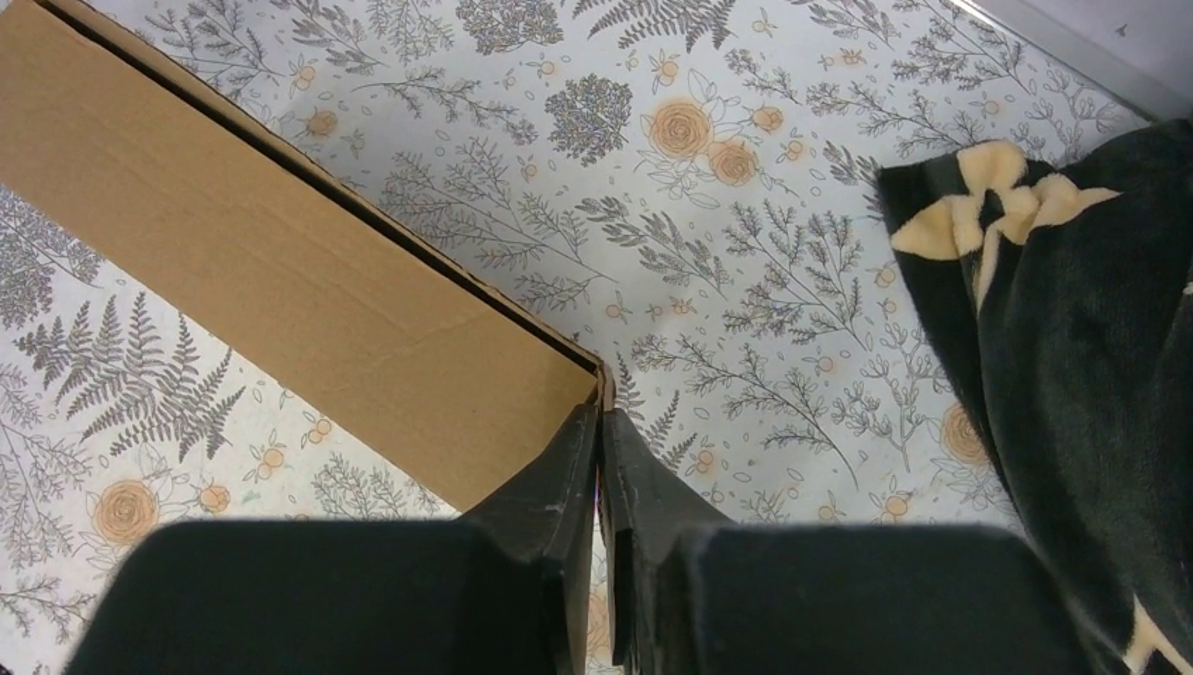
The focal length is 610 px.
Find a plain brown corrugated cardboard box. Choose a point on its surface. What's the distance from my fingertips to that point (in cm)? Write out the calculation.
Where the fingertips would meet: pixel (599, 419), depth ≈ 14.9 cm
Plain brown corrugated cardboard box: pixel (419, 359), depth ≈ 19.6 cm
Forward = object depth − fingertip depth = 19.6 − 14.9 = 4.7 cm
Right of the fingertips ≈ -5.8 cm
Down from the fingertips ≈ -1.4 cm
Total distance = √(forward² + right² + down²) = √(4.7² + (-5.8)² + (-1.4)²) = 7.6 cm
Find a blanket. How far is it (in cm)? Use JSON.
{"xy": [1045, 249], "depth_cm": 32.3}
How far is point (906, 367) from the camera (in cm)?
37.3
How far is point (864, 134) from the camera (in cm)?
39.2
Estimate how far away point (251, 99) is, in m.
0.409
